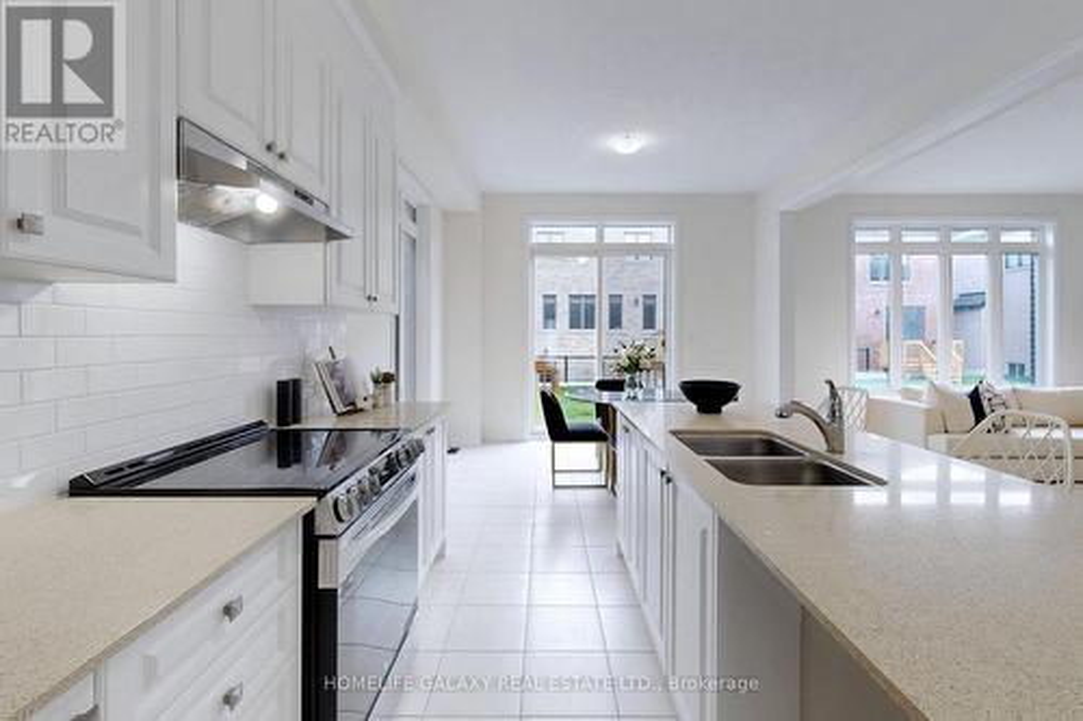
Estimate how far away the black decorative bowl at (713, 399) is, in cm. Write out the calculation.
Endpoints: (678, 387), (740, 387)
True size ≈ 30.5 cm
Apparent size = 740 − 678 = 62 px
Focal length ≈ 610 px
Distance from the camera = focal length × true size ÷ apparent size = 610 × 30.5 ÷ 62 = 300.1 cm
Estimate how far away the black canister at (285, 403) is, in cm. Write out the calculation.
Endpoints: (284, 379), (284, 427)
True size ≈ 19.8 cm
Apparent size = 427 − 379 = 48 px
Distance from the camera = focal length × true size ÷ apparent size = 610 × 19.8 ÷ 48 = 251.6 cm
